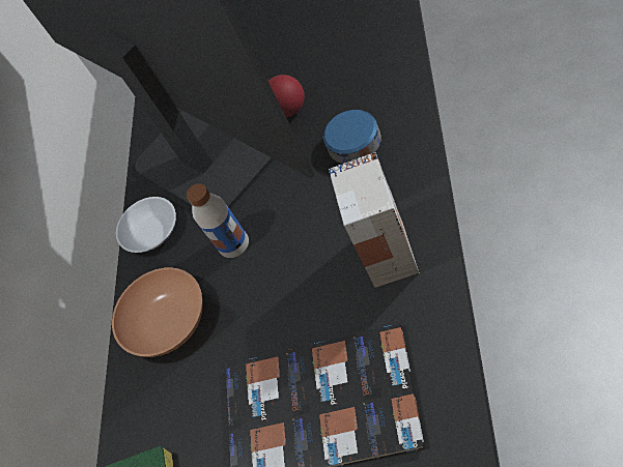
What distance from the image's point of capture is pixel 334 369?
3.486ft

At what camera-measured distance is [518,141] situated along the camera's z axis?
1.94 m

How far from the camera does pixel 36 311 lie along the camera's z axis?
4.447ft

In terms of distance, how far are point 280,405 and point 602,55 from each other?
137.2 centimetres

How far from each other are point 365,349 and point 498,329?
2.342ft

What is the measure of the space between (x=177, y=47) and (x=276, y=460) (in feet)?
1.73

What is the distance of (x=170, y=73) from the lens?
1.11 meters

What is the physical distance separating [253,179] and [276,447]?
44.2 centimetres

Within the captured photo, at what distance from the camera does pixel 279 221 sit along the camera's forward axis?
1.23 metres

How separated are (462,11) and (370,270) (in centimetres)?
134.8

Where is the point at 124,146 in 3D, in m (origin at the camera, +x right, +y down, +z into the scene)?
(-0.415, -0.193, 1.819)

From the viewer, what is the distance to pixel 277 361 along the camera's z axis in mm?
1093

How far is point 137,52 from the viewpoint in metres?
1.12

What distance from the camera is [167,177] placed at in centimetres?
133.9

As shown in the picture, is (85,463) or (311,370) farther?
(85,463)

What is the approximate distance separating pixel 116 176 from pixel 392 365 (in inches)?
36.35

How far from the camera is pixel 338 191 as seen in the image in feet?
3.36

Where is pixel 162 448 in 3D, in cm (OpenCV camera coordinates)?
(-19.3, 27.8, 105.5)

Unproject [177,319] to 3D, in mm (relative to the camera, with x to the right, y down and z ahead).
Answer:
(-194, 125, 1189)
